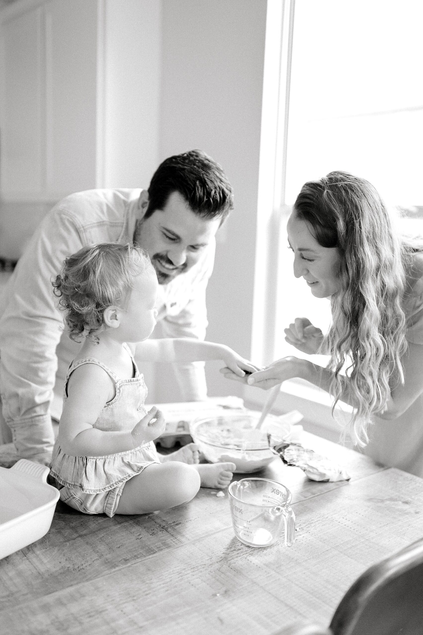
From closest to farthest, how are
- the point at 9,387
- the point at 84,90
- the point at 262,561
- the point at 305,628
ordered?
the point at 305,628 → the point at 262,561 → the point at 9,387 → the point at 84,90

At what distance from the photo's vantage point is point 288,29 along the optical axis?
2555 mm

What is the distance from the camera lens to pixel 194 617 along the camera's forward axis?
0.83m

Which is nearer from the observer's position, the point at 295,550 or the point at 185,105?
the point at 295,550

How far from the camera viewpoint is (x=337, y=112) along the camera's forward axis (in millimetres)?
2566

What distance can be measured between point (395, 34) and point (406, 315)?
4.86ft

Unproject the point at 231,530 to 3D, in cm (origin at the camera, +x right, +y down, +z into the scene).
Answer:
(4, 41, 109)

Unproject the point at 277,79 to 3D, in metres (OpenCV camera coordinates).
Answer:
(0.30, -1.09, 2.62)

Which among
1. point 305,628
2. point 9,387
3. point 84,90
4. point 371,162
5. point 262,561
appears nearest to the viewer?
point 305,628

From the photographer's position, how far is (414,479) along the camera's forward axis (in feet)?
4.43

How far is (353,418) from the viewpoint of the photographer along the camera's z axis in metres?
1.40

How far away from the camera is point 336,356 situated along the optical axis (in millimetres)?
1410

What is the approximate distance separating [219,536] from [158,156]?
2.47 meters

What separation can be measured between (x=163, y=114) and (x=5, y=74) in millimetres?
1284

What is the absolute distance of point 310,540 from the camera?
106 centimetres

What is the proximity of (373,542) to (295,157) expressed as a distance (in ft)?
6.57

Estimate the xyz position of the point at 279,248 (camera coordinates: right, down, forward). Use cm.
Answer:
(33, -33, 275)

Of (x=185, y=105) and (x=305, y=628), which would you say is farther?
(x=185, y=105)

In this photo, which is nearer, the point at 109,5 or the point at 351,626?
the point at 351,626

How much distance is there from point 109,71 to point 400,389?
7.28ft

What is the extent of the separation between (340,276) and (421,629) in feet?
2.59

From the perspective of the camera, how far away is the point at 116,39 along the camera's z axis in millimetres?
2826

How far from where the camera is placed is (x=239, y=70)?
2701 mm
